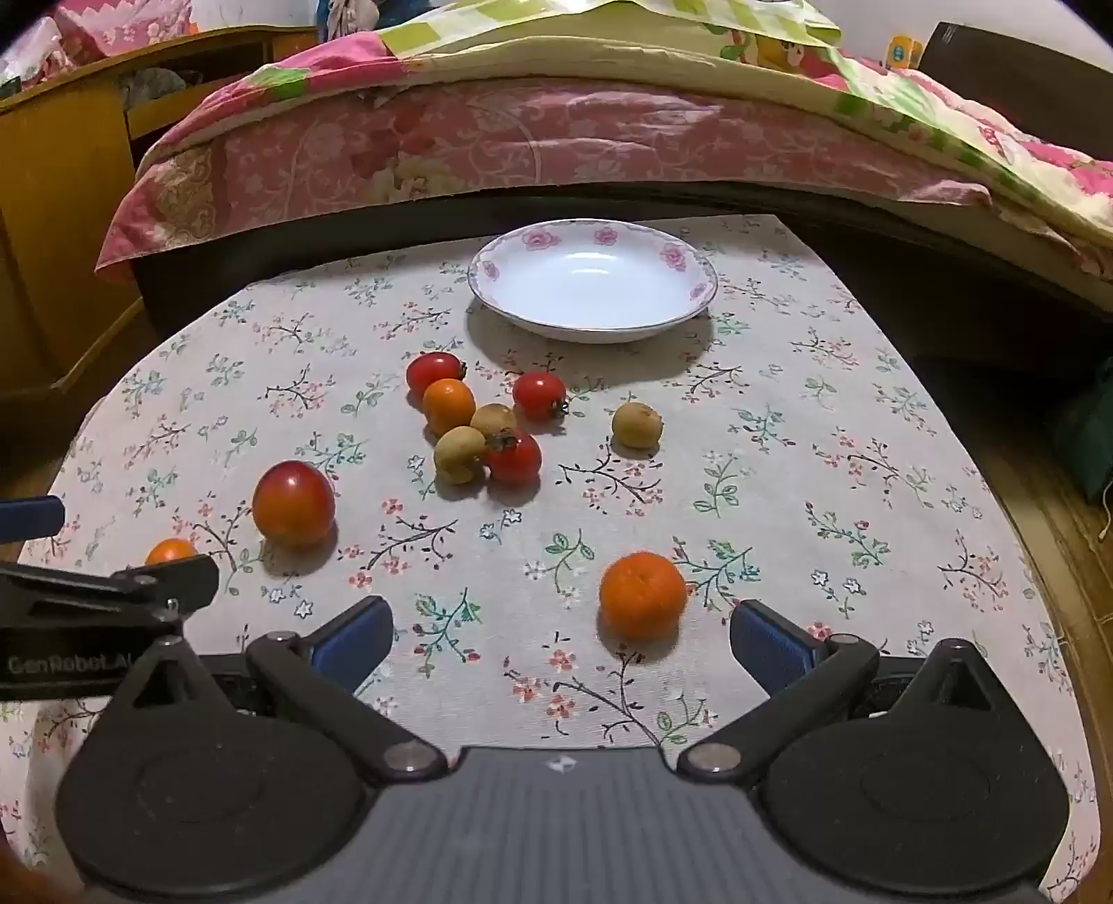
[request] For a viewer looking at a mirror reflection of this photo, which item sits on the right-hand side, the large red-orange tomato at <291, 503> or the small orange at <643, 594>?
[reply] the large red-orange tomato
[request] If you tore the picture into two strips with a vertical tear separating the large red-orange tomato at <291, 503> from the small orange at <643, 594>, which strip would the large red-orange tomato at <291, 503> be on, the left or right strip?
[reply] left
